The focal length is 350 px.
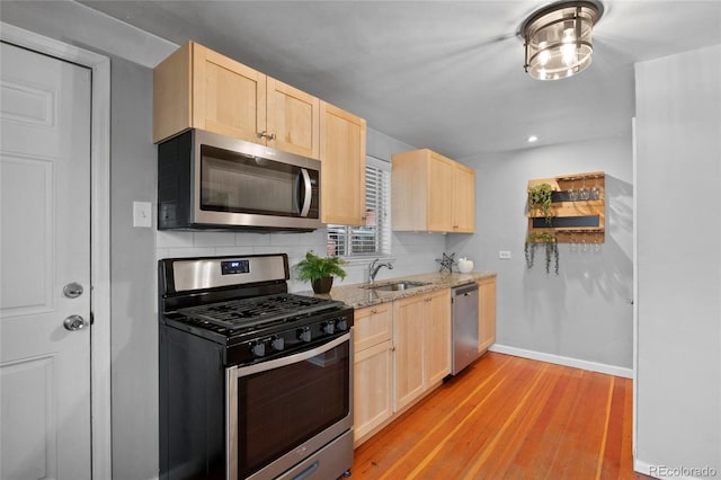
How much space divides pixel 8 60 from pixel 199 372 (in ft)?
5.10

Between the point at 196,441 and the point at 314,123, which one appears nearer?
the point at 196,441

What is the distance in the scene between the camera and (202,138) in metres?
1.65

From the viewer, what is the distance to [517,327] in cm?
425

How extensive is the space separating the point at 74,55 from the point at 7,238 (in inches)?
34.6

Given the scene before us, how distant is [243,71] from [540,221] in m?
3.53

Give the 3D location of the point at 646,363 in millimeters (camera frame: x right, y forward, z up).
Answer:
(1717, 2119, -742)

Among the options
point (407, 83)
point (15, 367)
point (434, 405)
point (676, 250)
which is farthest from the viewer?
point (434, 405)

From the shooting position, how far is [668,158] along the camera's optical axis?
2.06 meters

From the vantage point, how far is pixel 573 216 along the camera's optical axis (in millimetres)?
3830

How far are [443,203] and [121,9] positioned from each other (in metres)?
3.04

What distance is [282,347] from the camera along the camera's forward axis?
5.40 feet

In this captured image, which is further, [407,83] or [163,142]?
[407,83]

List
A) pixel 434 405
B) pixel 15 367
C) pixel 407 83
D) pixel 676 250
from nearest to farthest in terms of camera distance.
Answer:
pixel 15 367 < pixel 676 250 < pixel 407 83 < pixel 434 405

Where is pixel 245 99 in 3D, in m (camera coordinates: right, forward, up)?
(-0.61, 1.86, 0.74)

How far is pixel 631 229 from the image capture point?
359 cm

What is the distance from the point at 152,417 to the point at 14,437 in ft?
1.74

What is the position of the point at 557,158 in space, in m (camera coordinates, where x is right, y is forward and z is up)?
(2.23, 3.99, 0.93)

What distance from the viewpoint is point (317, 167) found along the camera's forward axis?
7.31 ft

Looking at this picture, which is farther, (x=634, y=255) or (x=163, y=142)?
(x=634, y=255)

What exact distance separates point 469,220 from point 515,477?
2.90 metres

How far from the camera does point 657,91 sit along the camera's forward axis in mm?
2111

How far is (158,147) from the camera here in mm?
1884
